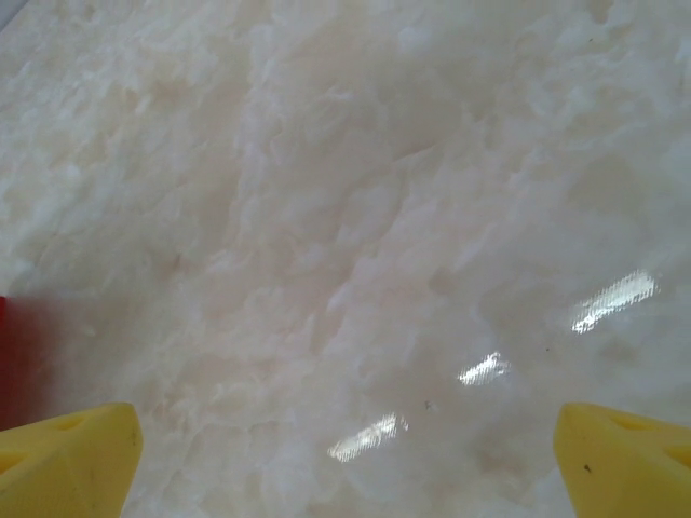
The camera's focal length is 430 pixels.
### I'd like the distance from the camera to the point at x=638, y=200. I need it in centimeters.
17.8 centimeters

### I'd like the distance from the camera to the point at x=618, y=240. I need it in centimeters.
17.8 centimeters

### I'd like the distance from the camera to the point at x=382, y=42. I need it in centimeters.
23.9 centimeters

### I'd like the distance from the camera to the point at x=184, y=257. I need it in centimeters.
26.1 centimeters

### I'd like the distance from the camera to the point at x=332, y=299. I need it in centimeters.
22.0 centimeters

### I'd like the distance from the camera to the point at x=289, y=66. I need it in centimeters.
25.9 centimeters

